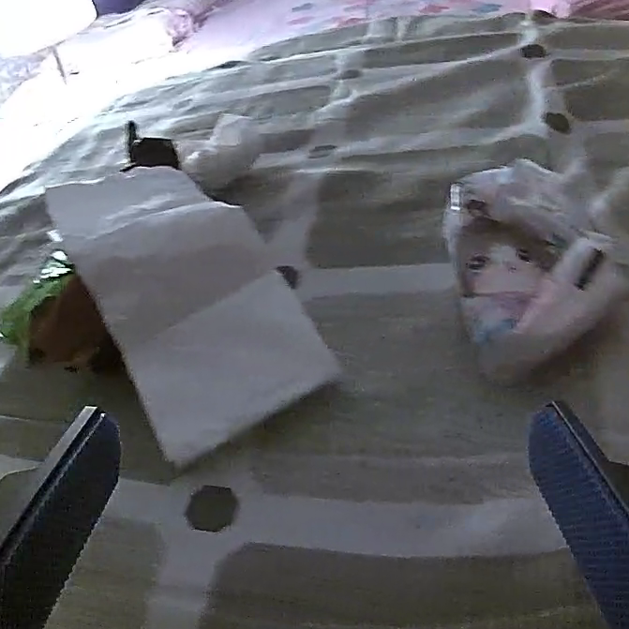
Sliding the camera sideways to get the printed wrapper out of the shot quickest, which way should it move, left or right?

Left.

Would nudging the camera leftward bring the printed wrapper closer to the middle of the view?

No.

